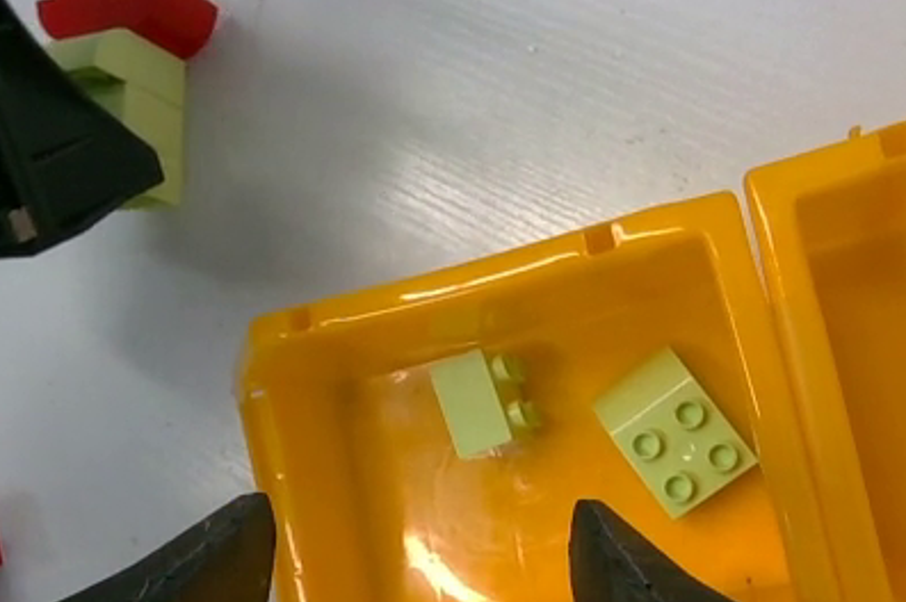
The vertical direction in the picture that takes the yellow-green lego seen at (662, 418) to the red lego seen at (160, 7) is up.
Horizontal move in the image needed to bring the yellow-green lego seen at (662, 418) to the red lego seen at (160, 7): left.
